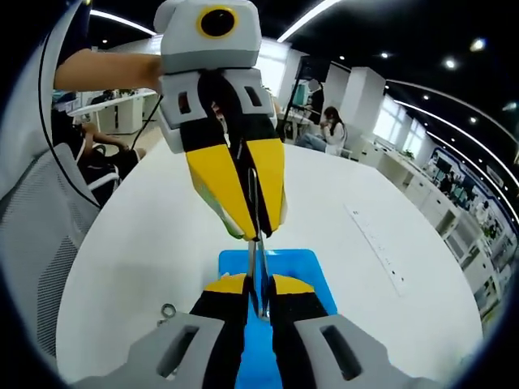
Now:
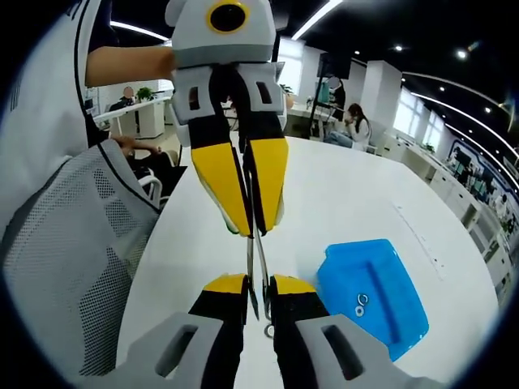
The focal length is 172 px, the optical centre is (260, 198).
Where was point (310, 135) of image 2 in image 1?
[285, 137]
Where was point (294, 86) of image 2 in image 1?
[274, 88]
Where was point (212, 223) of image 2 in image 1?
[138, 220]
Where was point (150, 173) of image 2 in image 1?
[115, 171]
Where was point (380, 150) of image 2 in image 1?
[357, 154]
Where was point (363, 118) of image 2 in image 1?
[339, 122]
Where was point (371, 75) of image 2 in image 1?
[353, 81]
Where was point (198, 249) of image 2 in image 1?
[120, 243]
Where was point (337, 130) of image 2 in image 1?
[313, 132]
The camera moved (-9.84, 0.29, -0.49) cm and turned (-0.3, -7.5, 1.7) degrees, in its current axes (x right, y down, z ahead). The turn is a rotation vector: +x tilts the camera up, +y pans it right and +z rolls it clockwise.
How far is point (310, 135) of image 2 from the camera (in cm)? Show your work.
Match in image 1: (285, 137)
Lens distortion: small
Corrected for the turn = (285, 137) rotated by (0.3, 7.5, -1.7) degrees = (307, 133)
Shift in x = 307 - 310 = -3 px, too small to triangulate
Depth by eye: about 220.8 cm
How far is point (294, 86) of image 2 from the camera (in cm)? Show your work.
Match in image 1: (274, 88)
Lens distortion: too large to triangulate
Depth by eye: about 354.0 cm
